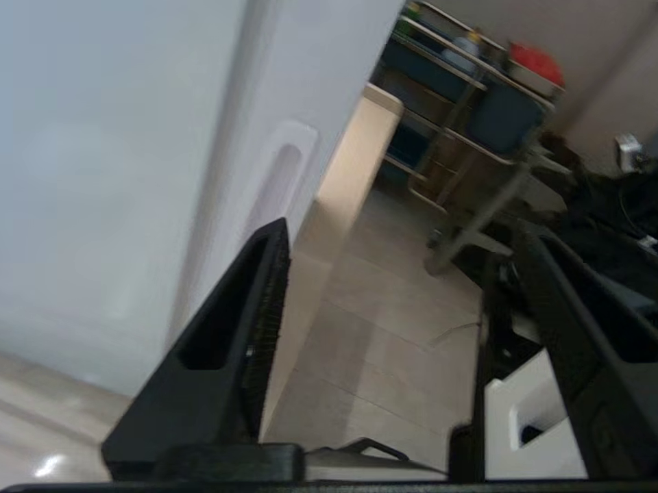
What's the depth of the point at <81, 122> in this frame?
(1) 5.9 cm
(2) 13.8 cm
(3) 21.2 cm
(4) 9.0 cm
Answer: (3)
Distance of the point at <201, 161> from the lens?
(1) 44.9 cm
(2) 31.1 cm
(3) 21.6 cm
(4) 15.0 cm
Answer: (3)
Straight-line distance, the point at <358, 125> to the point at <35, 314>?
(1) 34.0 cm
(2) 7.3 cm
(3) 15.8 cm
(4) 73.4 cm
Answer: (4)
